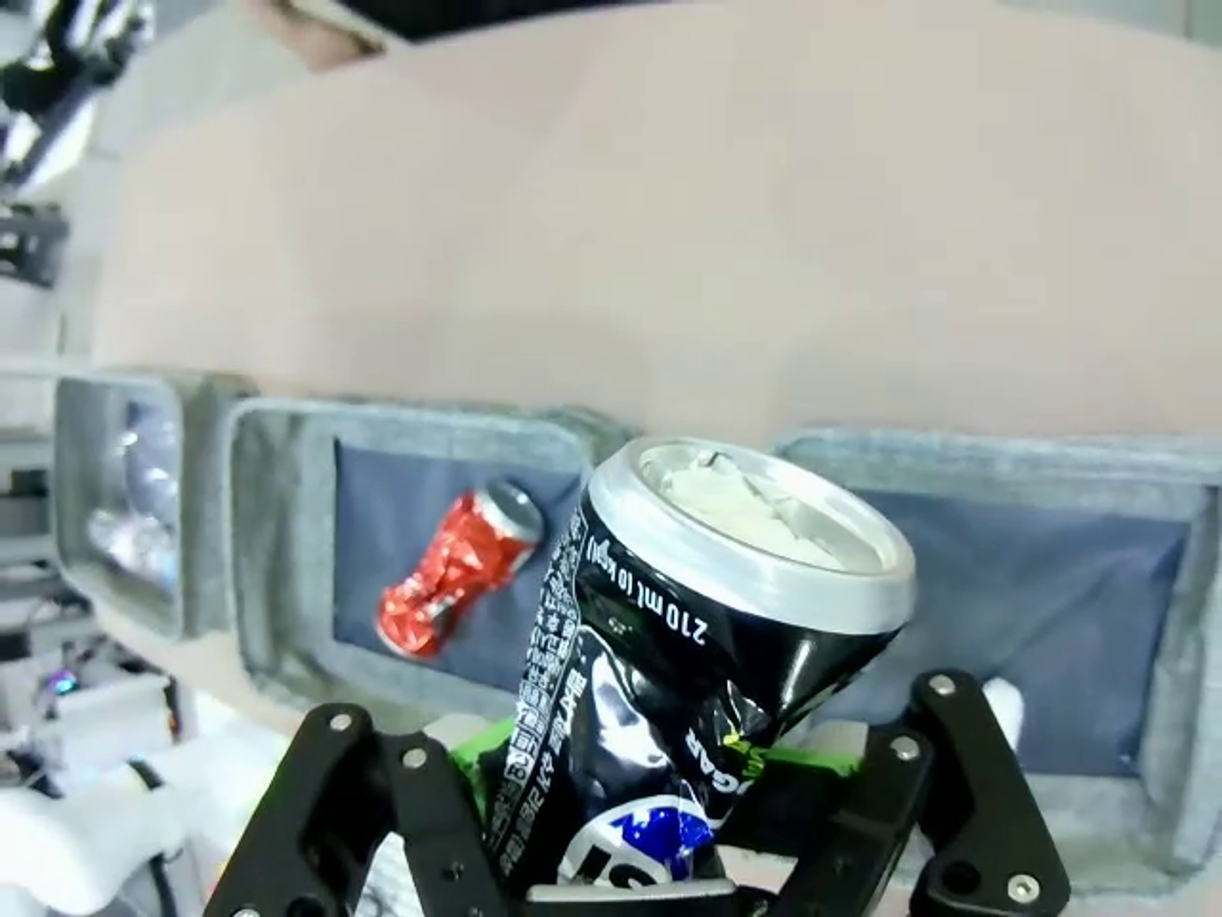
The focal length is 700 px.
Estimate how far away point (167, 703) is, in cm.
211.4
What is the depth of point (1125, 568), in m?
0.306
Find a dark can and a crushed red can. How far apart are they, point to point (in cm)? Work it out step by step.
Dark can: at (711, 606), depth ≈ 8.6 cm
Crushed red can: at (489, 533), depth ≈ 40.5 cm
Difference across the image ≈ 8.5 cm
Depth difference = 40.5 - 8.6 = 31.9 cm
Straight-line distance = √(difference across the image² + depth difference²) = √(8.5² + 31.9²) = 33.0 cm
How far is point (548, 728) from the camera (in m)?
0.098
